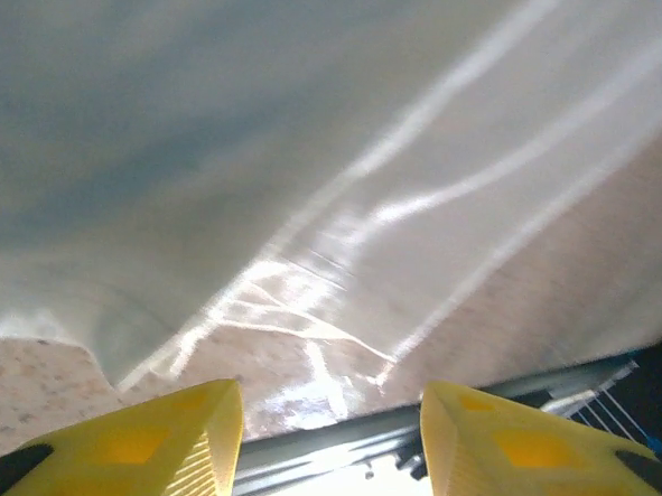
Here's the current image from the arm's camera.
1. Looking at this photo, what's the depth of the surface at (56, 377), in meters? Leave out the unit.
0.133
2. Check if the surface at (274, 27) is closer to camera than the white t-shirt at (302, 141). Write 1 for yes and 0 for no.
1
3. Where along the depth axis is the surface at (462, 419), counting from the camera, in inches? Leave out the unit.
2.8
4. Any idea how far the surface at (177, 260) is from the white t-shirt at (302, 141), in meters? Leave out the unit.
0.047
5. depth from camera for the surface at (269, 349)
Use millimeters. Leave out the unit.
174
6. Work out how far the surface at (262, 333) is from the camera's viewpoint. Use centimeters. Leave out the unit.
16.3
